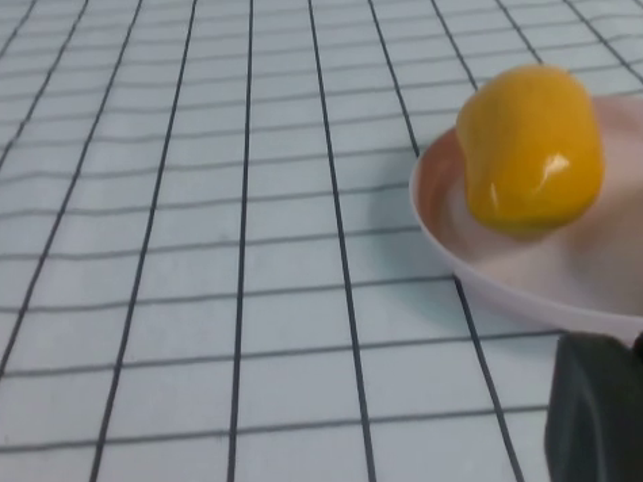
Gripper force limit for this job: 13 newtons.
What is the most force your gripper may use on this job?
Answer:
My gripper may use at most 13 newtons.
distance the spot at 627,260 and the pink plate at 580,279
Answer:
about 25 mm
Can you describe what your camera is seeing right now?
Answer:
A rounded yellow-orange object sits in a pale pink dish on a white surface with a grid of dark lines, with part of a dark gripper at the lower right.
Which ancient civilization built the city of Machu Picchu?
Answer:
Machu Picchu was built by the Inca.
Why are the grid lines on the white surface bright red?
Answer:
They're dark, not bright red.
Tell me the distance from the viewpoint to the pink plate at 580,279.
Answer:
about 357 mm
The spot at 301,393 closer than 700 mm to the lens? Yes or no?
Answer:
yes
